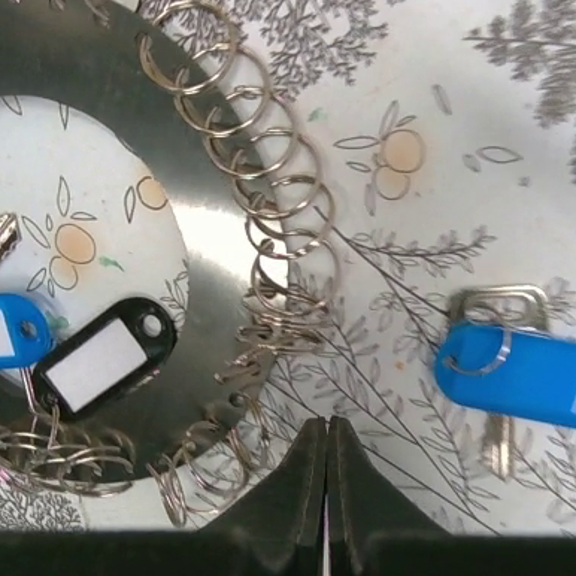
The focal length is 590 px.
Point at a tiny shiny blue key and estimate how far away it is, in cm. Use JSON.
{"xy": [497, 370], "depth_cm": 14.2}
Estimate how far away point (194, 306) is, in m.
0.161
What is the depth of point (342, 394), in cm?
16.1
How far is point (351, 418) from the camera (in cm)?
16.3
